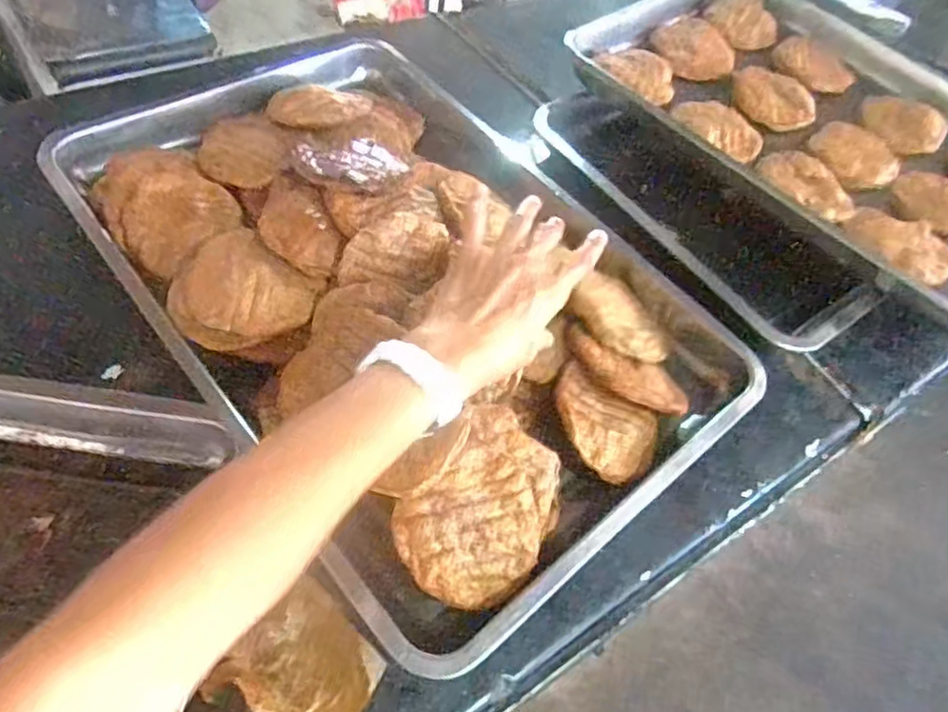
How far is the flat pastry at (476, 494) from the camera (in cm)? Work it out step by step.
Edge pixels: (540, 441), (420, 590)
True size: about 13.4 cm
Size in pixels = sqrt((540 - 420)^2 + (590 - 441)^2) = 191 px
Focal length: about 660 px
Depth = focal length * true size / size in pixels = 660 * 13.4 / 191 = 46.3 cm
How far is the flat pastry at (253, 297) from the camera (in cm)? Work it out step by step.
Edge pixels: (197, 247), (299, 328)
True size: about 10.6 cm
Size in pixels = sqrt((299 - 197)^2 + (328 - 247)^2) = 130 px
Depth = focal length * true size / size in pixels = 660 * 10.6 / 130 = 53.8 cm
